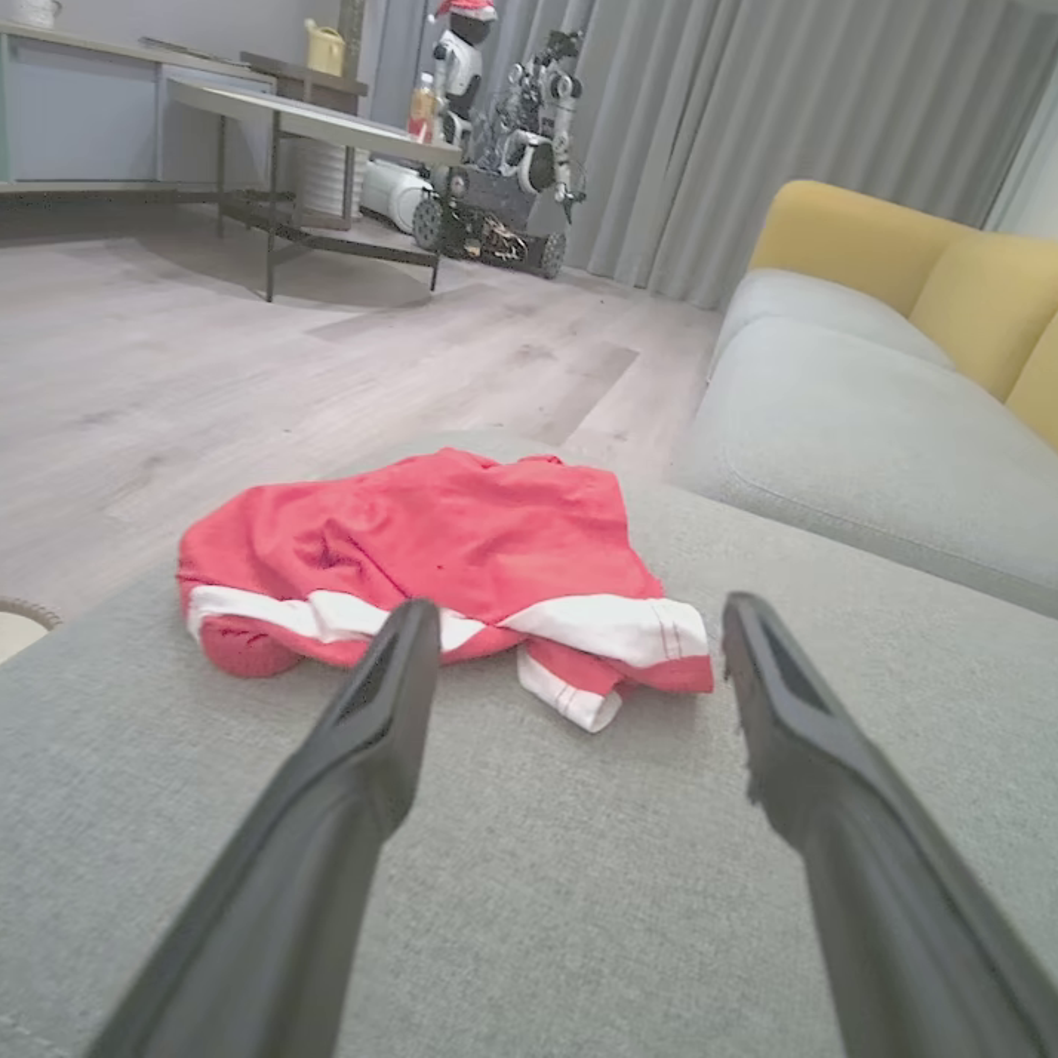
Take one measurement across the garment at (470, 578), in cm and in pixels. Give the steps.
True size ≈ 22.0 cm
Edges: (185, 533), (698, 614)
Size in pixels = √((698 − 185)² + (614 − 533)²) = 519 px
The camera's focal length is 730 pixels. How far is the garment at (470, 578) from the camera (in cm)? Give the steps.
Depth = focal length × true size ÷ size in pixels = 730 × 22.0 ÷ 519 = 30.9 cm
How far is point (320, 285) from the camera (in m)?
2.196
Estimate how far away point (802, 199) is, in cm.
272.8
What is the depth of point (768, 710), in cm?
8.2
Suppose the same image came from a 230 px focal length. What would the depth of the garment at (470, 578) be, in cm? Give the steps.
Depth = focal length × true size ÷ size in pixels = 230 × 22.0 ÷ 519 = 9.7 cm
